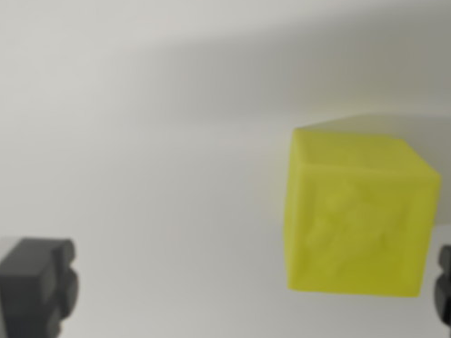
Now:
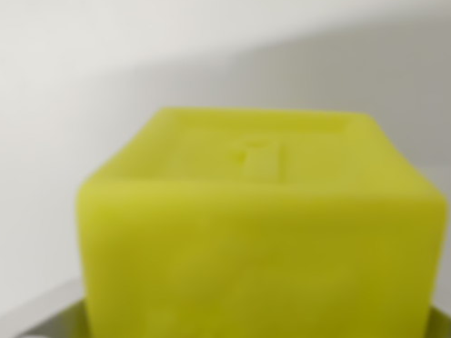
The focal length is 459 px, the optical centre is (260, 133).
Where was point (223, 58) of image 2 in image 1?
[317, 123]
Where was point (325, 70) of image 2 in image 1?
[400, 137]
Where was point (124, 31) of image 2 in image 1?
[240, 98]
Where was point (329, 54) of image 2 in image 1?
[404, 125]
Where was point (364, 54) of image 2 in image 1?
[432, 126]
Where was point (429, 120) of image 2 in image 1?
out of view
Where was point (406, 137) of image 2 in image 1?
out of view
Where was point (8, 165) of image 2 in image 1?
[132, 198]
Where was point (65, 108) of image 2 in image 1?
[185, 156]
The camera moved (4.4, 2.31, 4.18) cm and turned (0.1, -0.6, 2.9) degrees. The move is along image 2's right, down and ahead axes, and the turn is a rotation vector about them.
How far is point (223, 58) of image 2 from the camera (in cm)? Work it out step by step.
Match in image 1: (317, 123)
Lens distortion: small
Corrected for the turn = (317, 123) rotated by (-0.1, 0.6, -2.9) degrees = (321, 121)
Shift in x = 321 - 223 = 98 px
Pixels from centre = 321 - 260 = 61 px
Depth = (focal length · move right - pixels from centre · move ahead) / shift = (459 · 4.4 - 61 · 4.18) / 98 = (2019.6 - 254.98) / 98 = 1764.62 / 98 = 18.0 cm
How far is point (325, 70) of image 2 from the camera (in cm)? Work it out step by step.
Match in image 1: (400, 137)
Lens distortion: small
Corrected for the turn = (400, 137) rotated by (-0.1, 0.6, -2.9) degrees = (405, 131)
Shift in x = 405 - 325 = 80 px
Pixels from centre = 405 - 260 = 145 px
Depth = (focal length · move right - pixels from centre · move ahead) / shift = (459 · 4.4 - 145 · 4.18) / 80 = (2019.6 - 606.1) / 80 = 1413.5 / 80 = 17.7 cm
